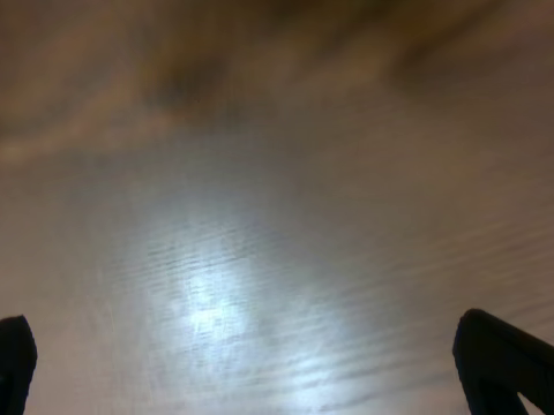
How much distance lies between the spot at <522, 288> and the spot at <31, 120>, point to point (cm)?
The distance is about 24.9 cm.

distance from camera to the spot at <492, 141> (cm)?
It's roughly 16.7 cm from the lens.

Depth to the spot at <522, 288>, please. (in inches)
Somewhere near 7.3 in.

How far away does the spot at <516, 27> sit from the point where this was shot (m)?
Somewhere near 0.154 m.

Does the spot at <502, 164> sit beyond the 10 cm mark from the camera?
Yes.

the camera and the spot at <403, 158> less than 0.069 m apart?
No.

